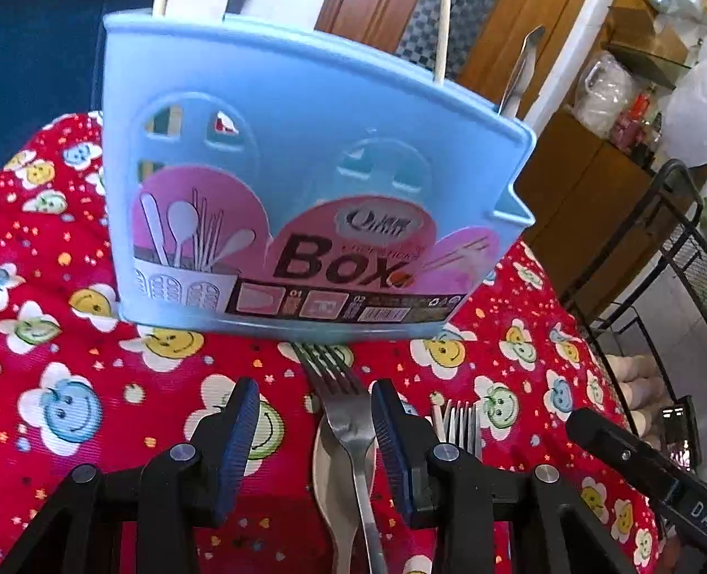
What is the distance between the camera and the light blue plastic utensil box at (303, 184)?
approximately 0.103 metres
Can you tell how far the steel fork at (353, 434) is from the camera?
approximately 0.127 metres
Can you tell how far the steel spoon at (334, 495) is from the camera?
approximately 0.114 metres
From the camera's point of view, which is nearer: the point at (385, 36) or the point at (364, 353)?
the point at (364, 353)
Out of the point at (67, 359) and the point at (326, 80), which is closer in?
the point at (326, 80)
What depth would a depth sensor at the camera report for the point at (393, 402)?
approximately 0.102 metres
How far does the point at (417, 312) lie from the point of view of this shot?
approximately 0.176 metres
